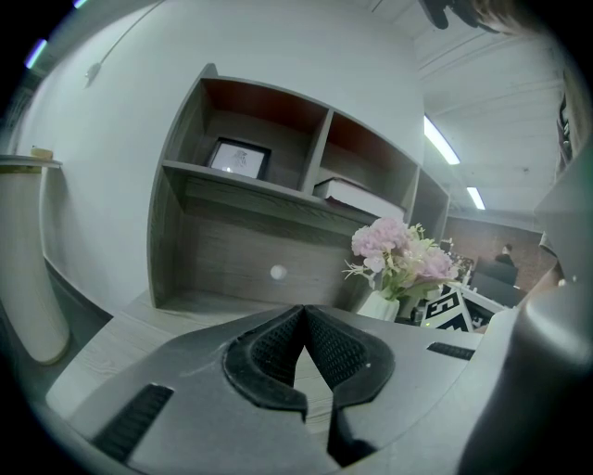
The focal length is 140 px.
| the surface at (304, 301) camera range | 0.470 metres. |
| the surface at (184, 305) range from camera | 0.295 metres. |
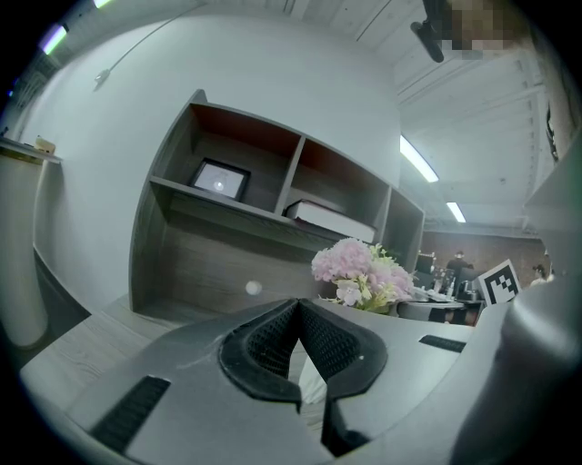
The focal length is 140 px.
| the surface at (175, 316) camera range | 0.279 metres. |
| the surface at (279, 135) range from camera | 0.314 metres. |
